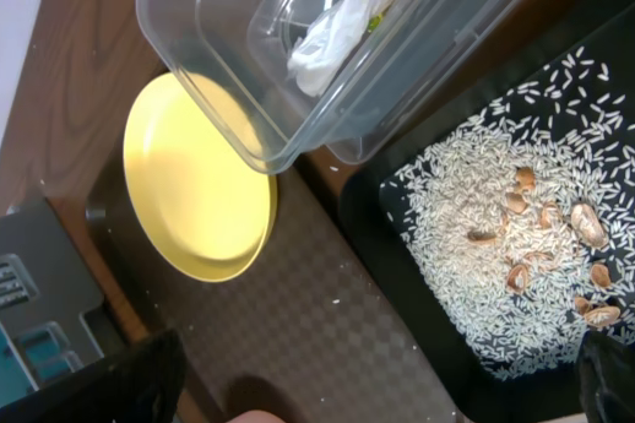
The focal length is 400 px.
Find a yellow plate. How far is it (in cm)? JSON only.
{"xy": [202, 200], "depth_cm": 37.3}
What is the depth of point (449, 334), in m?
0.284
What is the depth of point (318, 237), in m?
0.323
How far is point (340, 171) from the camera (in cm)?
30.1
